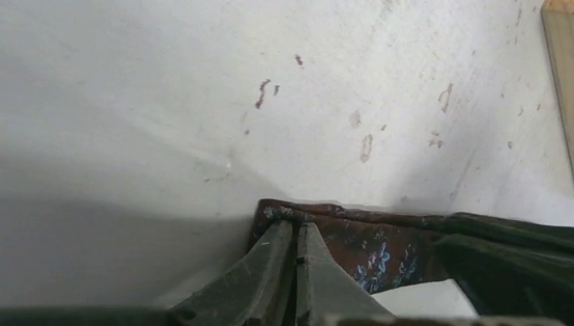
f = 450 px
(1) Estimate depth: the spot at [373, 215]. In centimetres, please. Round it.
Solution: Around 19 centimetres.
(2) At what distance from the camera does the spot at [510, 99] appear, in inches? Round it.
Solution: Roughly 11 inches.
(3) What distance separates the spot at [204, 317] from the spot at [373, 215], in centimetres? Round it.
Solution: I'd say 13 centimetres.
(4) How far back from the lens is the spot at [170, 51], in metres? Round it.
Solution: 0.11 metres, roughly.
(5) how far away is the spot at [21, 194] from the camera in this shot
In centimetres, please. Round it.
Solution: 10 centimetres.
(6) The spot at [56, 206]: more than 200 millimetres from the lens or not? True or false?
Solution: false
